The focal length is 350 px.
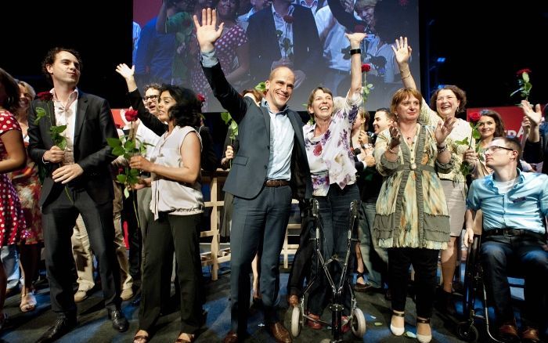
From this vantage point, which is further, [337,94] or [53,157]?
[337,94]

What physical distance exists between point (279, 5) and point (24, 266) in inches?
207

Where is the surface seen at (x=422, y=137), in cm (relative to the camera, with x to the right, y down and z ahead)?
(105, -24, 249)

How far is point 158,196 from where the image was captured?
235 centimetres

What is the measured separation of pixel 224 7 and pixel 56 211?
4978 mm

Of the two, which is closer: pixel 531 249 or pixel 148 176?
pixel 531 249

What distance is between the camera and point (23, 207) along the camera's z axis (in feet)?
10.9

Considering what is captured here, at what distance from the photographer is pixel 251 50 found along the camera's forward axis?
20.4 feet

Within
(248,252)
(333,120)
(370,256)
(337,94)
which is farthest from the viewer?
(337,94)

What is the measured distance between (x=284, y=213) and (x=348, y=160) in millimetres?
709

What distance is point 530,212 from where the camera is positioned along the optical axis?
8.36ft

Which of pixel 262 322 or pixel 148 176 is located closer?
pixel 262 322

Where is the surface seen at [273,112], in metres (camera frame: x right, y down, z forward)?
(0.00, -0.40, 2.41)

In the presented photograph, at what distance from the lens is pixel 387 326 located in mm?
2699

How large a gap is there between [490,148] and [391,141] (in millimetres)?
881

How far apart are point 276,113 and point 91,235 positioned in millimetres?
1604

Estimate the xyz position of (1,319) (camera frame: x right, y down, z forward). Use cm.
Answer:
(-209, 113, 270)

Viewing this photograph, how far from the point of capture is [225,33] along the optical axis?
20.5 feet

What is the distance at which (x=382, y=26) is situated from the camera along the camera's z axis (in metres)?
6.08

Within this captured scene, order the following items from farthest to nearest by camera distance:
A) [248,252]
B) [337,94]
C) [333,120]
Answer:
[337,94] > [333,120] > [248,252]

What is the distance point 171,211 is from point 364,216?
1991mm

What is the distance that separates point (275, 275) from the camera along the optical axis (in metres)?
2.39

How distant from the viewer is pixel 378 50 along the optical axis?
6090 mm
